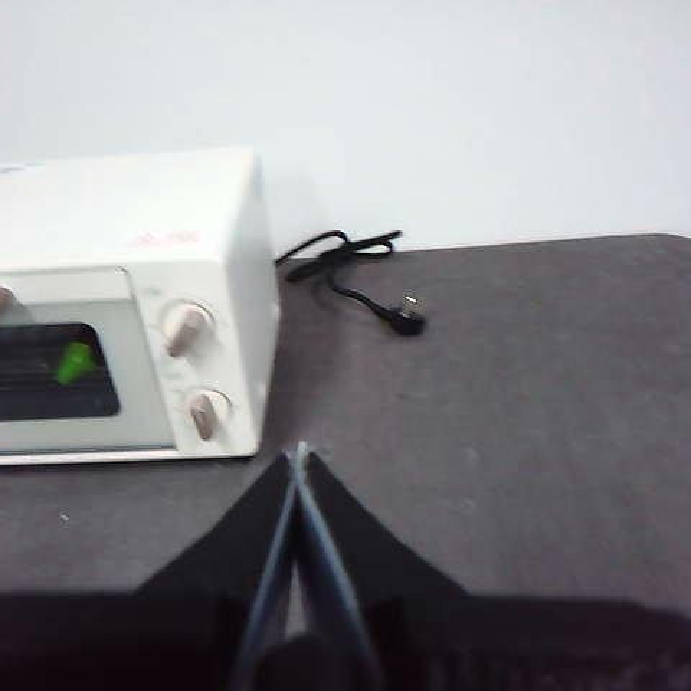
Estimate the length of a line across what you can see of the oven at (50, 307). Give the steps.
True size ≈ 25.6 cm
Edge pixels: (45, 163), (56, 462)
Size in pixels = √((56 − 45)² + (462 − 163)²) = 299 px
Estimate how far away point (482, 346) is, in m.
0.636
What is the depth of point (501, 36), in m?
0.670
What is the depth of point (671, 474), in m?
0.486
